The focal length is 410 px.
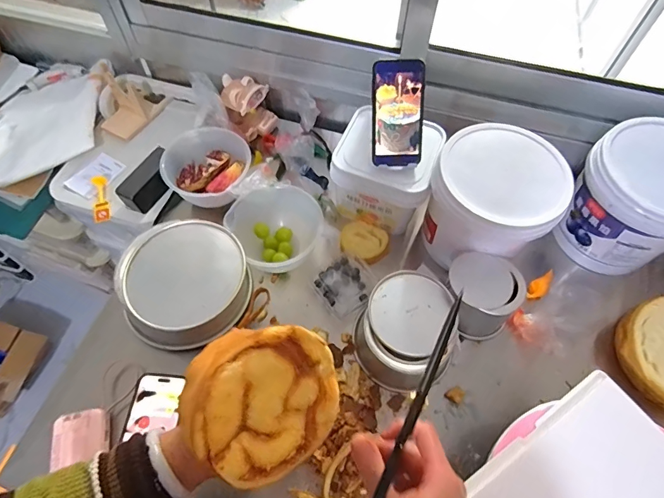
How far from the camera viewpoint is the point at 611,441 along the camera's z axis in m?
0.512

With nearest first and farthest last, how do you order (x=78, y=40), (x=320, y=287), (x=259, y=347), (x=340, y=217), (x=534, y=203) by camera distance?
1. (x=259, y=347)
2. (x=534, y=203)
3. (x=320, y=287)
4. (x=340, y=217)
5. (x=78, y=40)

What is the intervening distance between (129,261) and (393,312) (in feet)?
1.366

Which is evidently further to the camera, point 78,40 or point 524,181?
point 78,40

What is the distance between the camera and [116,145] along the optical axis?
880 millimetres

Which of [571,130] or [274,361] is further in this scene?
[571,130]

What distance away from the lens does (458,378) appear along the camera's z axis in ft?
2.172

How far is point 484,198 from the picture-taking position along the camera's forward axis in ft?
1.947

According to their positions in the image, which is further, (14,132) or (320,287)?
(14,132)

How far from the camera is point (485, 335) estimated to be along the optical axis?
26.64 inches

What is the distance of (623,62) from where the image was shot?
171.0 centimetres

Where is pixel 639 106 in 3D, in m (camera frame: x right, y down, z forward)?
(0.550, -0.255, 0.742)

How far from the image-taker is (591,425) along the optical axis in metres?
0.517

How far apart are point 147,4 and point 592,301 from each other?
38.64 inches

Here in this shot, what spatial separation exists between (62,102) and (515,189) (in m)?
0.941

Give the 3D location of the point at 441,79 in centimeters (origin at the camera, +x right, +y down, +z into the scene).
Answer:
(21.4, -33.2, 80.9)

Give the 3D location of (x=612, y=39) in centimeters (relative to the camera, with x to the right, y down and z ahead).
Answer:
(135.5, -101.3, 200.1)

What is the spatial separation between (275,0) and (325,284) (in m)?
2.251

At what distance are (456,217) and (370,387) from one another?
295 mm

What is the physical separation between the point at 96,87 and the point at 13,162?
0.748 ft

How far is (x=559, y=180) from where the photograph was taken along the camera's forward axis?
0.583 meters

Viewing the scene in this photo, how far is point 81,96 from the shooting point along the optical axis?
2.925 ft

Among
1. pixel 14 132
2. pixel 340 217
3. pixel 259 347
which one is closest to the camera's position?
pixel 259 347
